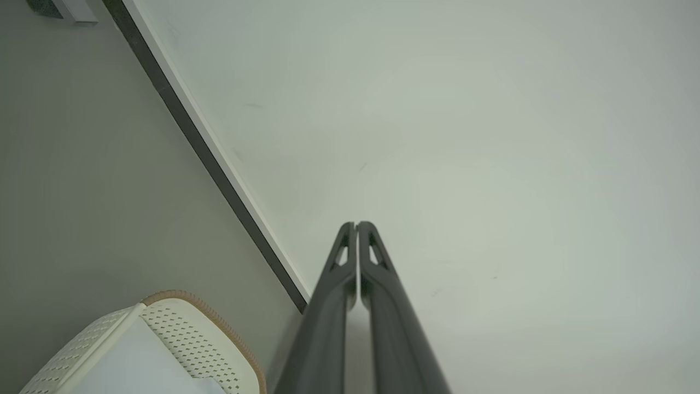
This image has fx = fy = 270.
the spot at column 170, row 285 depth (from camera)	20.0 in
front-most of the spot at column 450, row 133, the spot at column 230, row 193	the spot at column 450, row 133
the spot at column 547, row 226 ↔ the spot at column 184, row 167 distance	33.6 in
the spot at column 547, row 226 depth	24.1 in
